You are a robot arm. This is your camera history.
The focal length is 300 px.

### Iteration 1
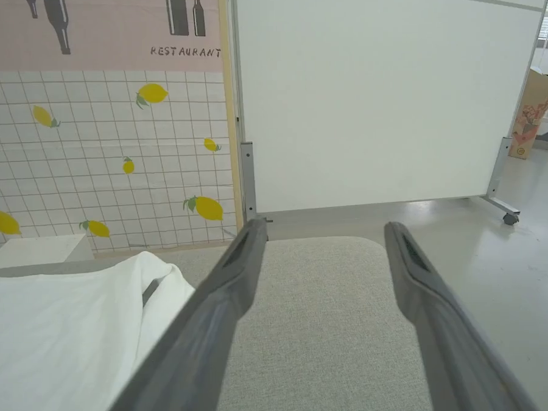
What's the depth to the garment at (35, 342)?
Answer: About 13.9 inches.
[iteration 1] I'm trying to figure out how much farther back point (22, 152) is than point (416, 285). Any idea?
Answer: That's about 31.8 inches.
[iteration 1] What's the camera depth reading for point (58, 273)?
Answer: Point (58, 273) sits about 20.0 inches away.

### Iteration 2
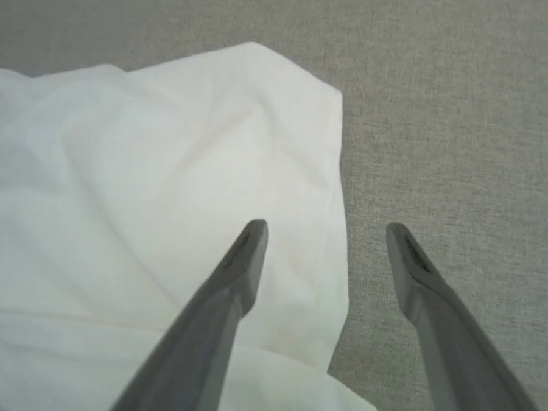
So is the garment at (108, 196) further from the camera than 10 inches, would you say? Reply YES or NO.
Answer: NO
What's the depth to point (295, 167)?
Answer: I'd estimate 6.4 inches.

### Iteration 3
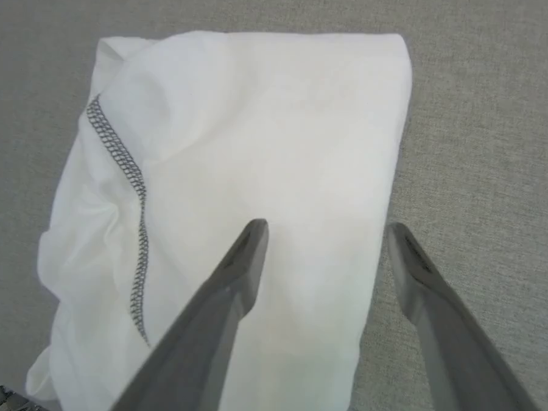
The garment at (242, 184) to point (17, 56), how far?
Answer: About 10.0 inches.
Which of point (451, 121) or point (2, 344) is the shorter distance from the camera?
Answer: Point (451, 121) is closer.
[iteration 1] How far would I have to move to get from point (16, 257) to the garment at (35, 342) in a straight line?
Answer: About 28.6 inches apart.
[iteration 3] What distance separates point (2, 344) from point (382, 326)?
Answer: It's about 9.0 inches.
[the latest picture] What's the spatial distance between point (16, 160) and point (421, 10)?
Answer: Estimated: 11.4 inches.
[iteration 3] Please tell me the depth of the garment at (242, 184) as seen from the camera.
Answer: Approximately 5.4 inches.
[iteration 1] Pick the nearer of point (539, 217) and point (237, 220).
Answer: Point (237, 220), by the look of it.
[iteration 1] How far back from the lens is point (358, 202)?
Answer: Point (358, 202) sits about 50.1 inches away.
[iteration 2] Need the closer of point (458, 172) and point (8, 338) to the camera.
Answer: The nearer one is point (458, 172).
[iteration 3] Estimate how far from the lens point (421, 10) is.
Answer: Somewhere near 6.6 inches.
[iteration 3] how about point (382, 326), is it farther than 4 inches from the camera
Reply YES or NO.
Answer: YES
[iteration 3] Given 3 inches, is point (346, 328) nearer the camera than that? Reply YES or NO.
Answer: NO
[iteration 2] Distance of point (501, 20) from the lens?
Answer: Estimated at 6.5 inches.
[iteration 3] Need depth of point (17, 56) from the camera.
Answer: Approximately 10.1 inches.
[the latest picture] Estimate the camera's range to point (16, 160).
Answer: I'd say 8.9 inches.
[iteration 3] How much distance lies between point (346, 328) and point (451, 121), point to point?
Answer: 4.7 inches
